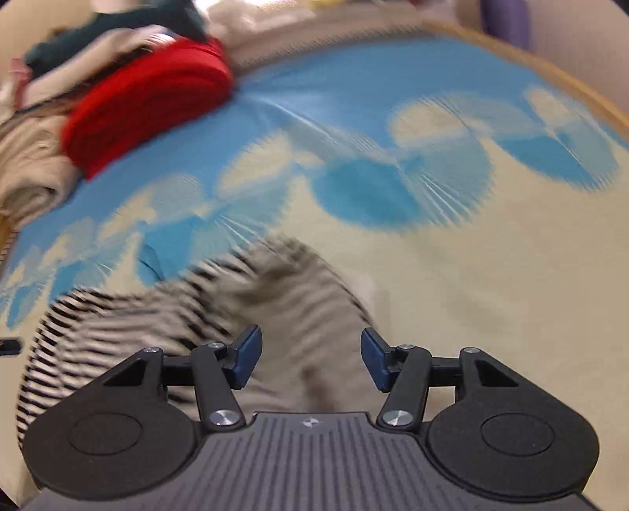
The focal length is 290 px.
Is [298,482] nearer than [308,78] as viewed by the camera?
Yes

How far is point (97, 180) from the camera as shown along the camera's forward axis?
73.8 centimetres

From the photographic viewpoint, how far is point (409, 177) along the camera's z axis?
0.358 m

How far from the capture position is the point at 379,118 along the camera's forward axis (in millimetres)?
466

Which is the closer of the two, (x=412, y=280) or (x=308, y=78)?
(x=412, y=280)

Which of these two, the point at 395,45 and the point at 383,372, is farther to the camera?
the point at 395,45

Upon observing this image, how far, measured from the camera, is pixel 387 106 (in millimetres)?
489

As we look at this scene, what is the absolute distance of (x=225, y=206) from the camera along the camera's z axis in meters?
0.431

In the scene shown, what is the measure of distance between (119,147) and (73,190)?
25.6cm

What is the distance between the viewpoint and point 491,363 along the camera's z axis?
74mm

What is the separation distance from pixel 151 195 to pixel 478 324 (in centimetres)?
60.7

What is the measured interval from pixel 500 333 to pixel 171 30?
1.126 meters

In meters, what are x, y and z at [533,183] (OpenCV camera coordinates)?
(0.299, -0.107, 0.294)

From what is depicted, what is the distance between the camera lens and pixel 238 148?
1.770 ft

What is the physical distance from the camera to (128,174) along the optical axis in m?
0.667

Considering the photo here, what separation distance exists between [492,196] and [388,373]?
31.4cm

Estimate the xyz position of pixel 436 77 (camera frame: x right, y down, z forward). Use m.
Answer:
(0.301, -0.436, 0.536)

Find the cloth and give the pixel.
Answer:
(295, 321)
